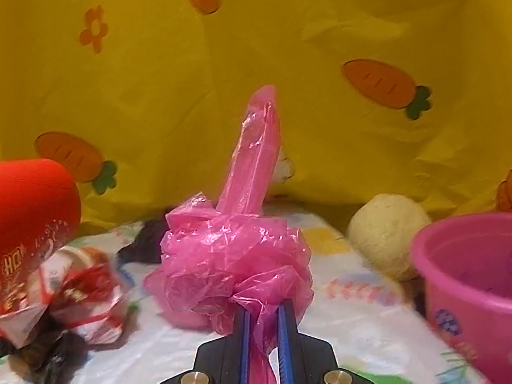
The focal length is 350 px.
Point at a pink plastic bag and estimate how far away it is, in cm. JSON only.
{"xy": [225, 257], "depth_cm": 12.1}
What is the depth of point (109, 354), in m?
0.325
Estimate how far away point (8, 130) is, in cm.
44.2
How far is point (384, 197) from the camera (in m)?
0.540
